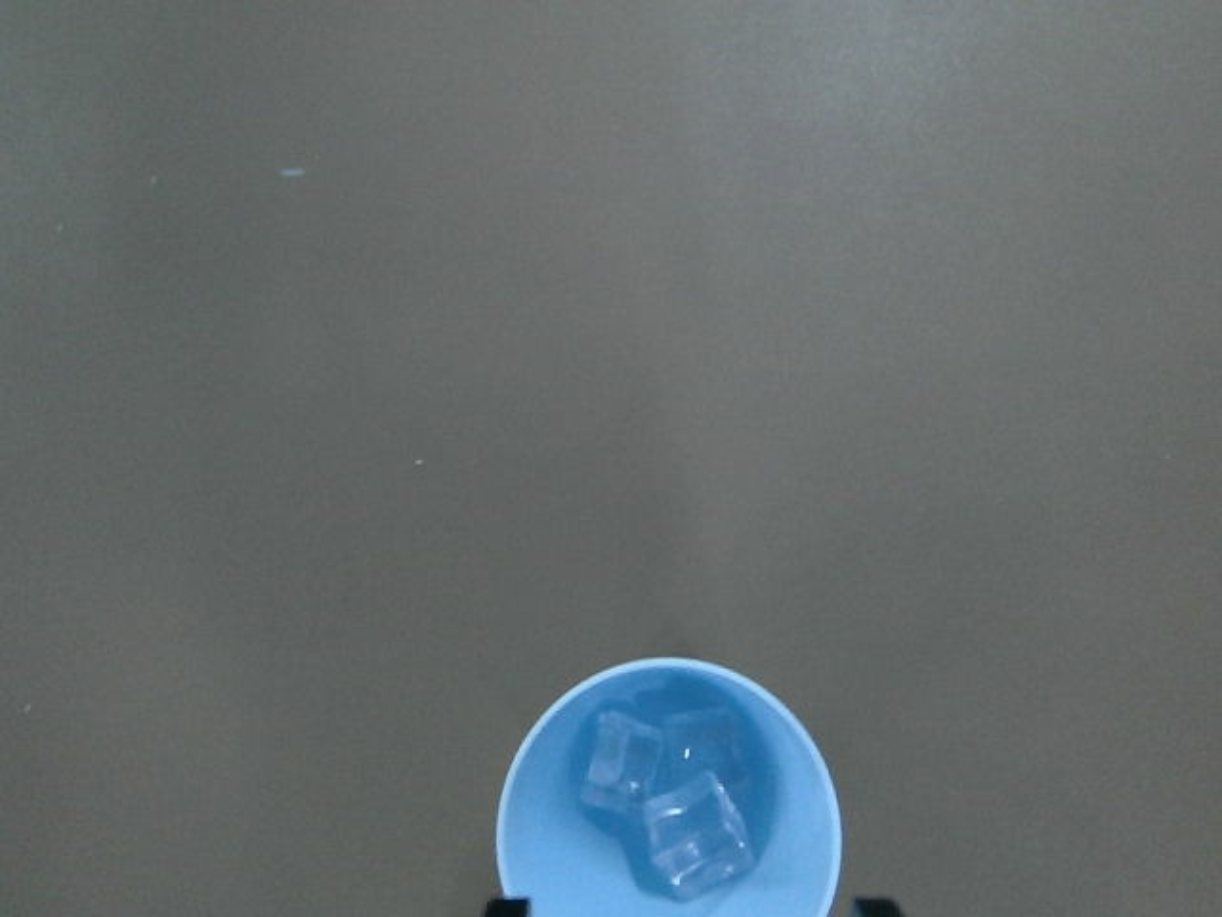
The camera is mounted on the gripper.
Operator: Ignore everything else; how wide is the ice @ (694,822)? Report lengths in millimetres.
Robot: 29 mm
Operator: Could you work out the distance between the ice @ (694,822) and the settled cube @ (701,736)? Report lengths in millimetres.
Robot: 25 mm
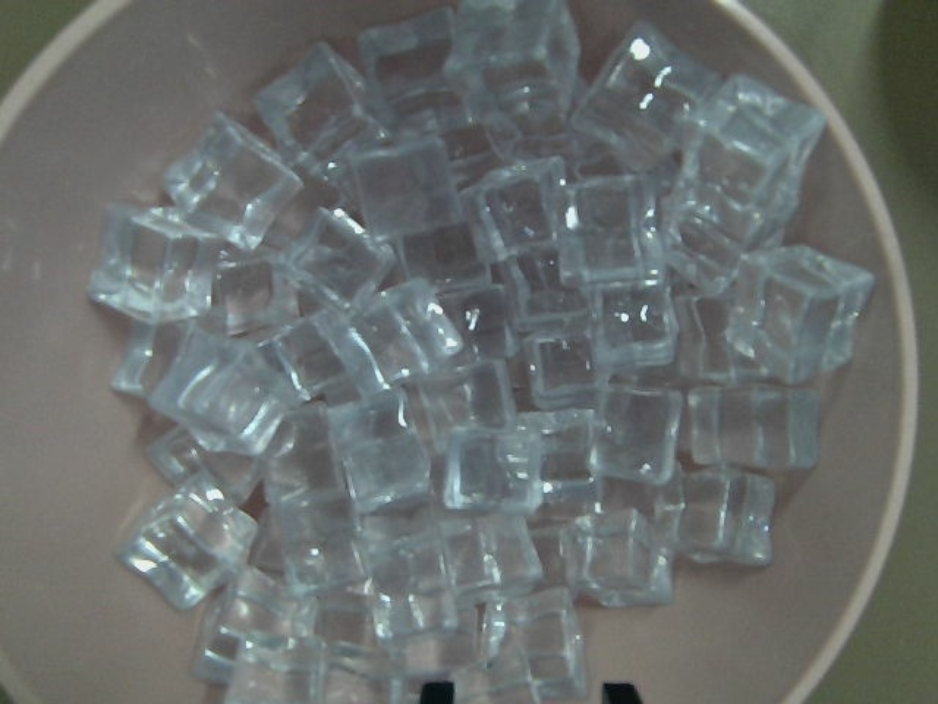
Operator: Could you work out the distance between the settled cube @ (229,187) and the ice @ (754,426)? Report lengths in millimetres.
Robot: 142 mm
